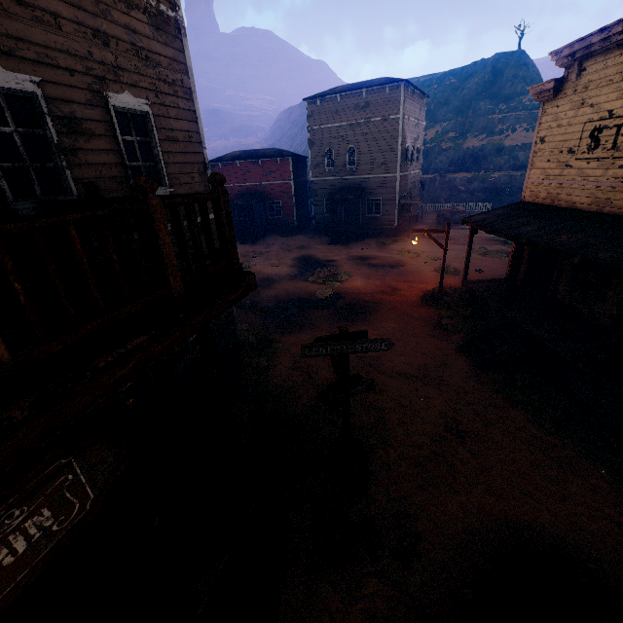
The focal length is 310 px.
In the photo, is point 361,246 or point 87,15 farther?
point 361,246

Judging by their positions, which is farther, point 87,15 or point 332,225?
point 332,225

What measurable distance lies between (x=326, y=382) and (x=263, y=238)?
2229 cm

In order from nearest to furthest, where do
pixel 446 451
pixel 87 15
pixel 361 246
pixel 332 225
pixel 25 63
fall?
pixel 25 63 < pixel 87 15 < pixel 446 451 < pixel 361 246 < pixel 332 225

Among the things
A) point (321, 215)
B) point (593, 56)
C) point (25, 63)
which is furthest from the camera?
point (321, 215)

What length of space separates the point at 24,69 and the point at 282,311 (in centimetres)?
1112

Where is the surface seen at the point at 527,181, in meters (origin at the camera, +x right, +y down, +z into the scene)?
(8.40, -5.06, 12.13)

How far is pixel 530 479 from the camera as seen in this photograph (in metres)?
6.30

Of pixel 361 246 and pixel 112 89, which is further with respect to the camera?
pixel 361 246

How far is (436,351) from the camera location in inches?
421

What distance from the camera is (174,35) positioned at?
6461 mm

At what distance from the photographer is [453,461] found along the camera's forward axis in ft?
22.2

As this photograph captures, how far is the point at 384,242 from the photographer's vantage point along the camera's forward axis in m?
25.4

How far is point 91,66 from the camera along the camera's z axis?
499 cm

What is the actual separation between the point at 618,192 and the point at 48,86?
42.4 ft

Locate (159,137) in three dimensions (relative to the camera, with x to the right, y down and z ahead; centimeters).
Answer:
(-309, -352, 631)

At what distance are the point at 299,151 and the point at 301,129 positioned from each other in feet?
39.3

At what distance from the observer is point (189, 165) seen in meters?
7.18

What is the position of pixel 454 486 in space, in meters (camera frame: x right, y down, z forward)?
(2.87, 3.51, 6.26)

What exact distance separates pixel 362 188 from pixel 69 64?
24.0m

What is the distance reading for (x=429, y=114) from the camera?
2142 inches

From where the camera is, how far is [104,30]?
16.8ft

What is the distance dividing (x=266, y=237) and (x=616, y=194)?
24.9m
